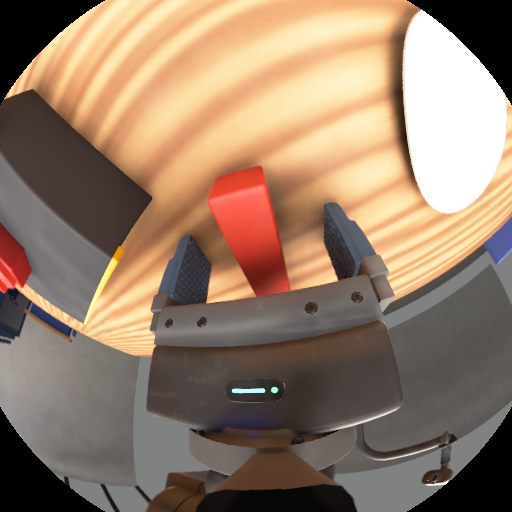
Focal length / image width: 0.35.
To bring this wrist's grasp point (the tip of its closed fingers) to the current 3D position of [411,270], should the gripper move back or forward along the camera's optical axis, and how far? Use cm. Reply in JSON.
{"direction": "forward", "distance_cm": 4.7}

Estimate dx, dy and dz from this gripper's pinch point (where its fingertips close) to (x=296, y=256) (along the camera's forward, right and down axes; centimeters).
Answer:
(1.7, 3.1, 1.4)

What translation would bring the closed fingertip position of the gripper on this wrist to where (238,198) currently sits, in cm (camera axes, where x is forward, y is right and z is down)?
(-5.5, -1.1, -1.2)

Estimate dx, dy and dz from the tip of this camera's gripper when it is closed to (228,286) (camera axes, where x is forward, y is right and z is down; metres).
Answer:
(0.049, -0.031, 0.044)

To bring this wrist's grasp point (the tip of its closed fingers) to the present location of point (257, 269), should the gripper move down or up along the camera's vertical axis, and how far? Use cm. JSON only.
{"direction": "down", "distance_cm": 2.2}

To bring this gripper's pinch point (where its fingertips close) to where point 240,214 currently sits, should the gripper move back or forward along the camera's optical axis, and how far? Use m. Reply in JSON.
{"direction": "back", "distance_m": 0.048}

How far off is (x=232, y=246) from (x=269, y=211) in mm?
30

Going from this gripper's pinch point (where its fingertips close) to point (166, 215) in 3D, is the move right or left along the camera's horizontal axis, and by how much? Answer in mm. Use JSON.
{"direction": "left", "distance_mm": 66}

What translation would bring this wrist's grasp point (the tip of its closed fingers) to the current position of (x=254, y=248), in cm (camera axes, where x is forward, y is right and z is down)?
(-3.1, -0.4, 0.9)

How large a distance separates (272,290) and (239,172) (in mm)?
87

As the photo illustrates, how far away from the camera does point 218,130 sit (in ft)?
0.244

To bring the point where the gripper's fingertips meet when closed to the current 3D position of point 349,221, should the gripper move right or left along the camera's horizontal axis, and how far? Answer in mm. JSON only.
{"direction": "right", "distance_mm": 50}

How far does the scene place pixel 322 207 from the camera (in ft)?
0.367

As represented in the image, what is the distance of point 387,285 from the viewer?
0.204 feet

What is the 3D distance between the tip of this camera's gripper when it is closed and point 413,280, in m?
0.255

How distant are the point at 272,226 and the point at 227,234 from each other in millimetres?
23

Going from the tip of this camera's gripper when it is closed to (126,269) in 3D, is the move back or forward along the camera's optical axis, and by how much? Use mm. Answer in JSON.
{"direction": "forward", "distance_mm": 25}

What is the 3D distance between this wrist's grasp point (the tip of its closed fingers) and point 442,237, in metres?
0.224

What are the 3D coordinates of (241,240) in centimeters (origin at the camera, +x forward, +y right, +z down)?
(9.5, -0.8, -0.8)

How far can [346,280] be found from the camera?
0.063m
